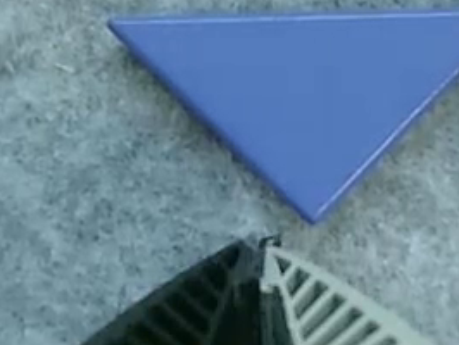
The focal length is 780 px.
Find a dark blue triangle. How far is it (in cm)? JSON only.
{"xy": [313, 88], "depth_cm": 11.6}
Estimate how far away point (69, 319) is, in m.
0.128
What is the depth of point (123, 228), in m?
0.128
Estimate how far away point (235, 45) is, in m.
0.118
